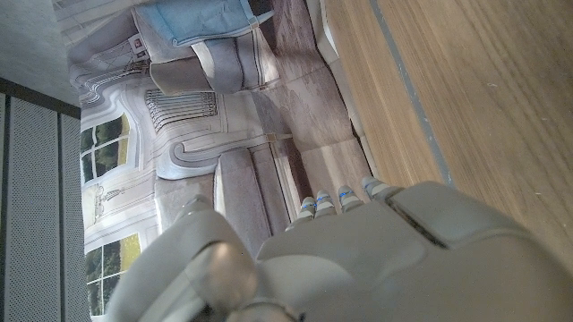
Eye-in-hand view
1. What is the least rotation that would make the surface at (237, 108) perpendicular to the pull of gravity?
69 degrees.
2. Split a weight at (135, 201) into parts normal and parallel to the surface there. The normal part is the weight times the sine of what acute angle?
6 degrees.
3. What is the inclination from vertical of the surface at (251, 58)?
2 degrees.
